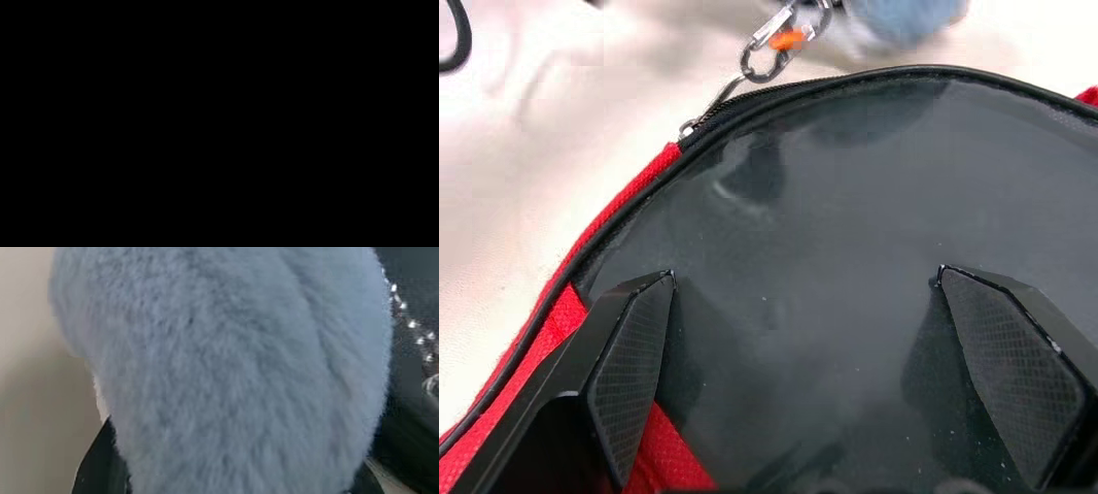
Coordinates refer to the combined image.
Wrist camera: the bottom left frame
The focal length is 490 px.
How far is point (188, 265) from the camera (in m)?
0.06
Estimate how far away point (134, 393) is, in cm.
6.1
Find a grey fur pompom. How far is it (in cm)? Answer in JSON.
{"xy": [233, 361], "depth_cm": 5.8}
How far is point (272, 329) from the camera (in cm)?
5.9
